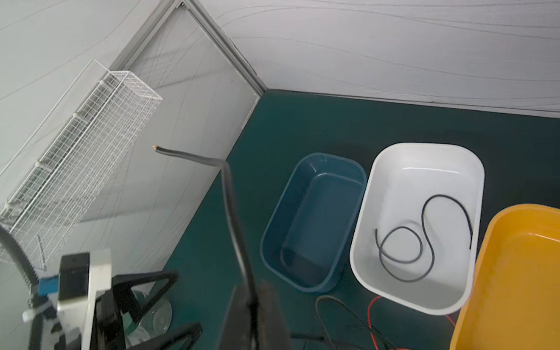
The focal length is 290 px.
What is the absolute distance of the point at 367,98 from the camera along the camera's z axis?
0.729m

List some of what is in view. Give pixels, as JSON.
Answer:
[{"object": "black cable", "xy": [229, 190]}]

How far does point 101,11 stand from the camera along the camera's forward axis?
22.33 inches

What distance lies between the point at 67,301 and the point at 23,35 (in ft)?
1.723

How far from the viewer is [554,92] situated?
1.597 ft

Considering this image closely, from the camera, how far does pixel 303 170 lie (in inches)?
25.72

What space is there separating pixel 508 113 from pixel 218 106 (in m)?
0.684

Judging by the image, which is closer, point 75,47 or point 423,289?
point 423,289

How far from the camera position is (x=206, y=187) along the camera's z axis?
35.51 inches

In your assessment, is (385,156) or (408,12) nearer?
(408,12)

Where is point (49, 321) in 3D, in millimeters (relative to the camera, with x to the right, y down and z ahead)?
(-232, 136, 283)

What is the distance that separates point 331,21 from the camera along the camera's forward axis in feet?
1.812

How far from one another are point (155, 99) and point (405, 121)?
0.538 m

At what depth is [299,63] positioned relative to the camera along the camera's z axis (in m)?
0.733

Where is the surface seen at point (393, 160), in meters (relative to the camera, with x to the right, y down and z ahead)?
(0.209, -0.030, 0.561)

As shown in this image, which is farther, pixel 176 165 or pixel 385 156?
pixel 176 165

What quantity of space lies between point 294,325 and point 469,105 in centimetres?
52.5

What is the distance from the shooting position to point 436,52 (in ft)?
1.683
